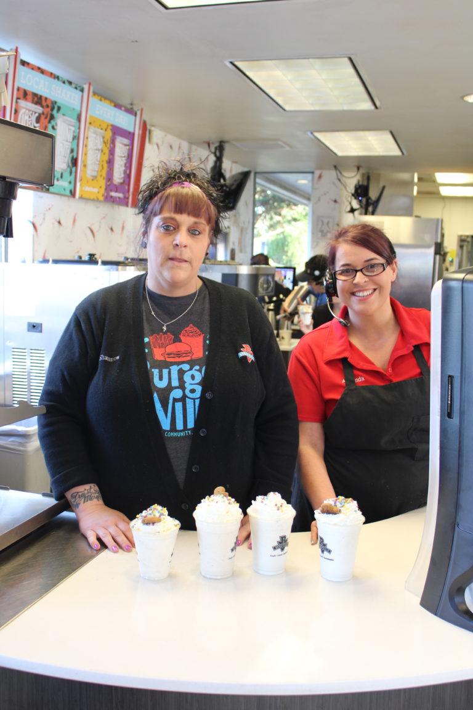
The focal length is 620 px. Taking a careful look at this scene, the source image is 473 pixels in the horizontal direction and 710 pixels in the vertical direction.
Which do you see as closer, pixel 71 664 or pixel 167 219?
pixel 71 664

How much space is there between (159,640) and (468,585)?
21.9 inches

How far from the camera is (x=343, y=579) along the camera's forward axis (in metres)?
1.28

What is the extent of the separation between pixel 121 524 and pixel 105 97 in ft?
15.4

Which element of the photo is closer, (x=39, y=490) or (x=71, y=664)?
(x=71, y=664)

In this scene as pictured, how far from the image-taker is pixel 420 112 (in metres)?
5.73

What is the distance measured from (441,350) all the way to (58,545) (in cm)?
93

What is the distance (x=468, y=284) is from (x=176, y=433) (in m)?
0.82

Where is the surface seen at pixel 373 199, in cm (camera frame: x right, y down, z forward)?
(222, -251, 1009)

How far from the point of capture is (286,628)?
3.60ft

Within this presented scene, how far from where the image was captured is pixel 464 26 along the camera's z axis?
366 cm

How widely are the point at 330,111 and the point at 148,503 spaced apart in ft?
16.8

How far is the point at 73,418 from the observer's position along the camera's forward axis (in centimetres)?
158

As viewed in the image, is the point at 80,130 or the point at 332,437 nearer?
the point at 332,437

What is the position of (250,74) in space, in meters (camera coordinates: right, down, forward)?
(0.11, -2.13, 4.73)

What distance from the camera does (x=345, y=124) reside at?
6336 millimetres

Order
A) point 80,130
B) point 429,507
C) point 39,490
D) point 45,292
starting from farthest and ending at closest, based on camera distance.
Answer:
point 80,130 > point 45,292 > point 39,490 > point 429,507

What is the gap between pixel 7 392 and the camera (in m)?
1.52

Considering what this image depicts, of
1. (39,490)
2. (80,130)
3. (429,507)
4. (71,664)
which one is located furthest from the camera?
(80,130)

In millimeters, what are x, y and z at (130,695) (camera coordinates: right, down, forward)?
(-211, 677, 1238)

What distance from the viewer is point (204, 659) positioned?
3.26ft

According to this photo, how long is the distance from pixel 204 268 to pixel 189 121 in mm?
3000

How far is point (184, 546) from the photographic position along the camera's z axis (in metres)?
1.44
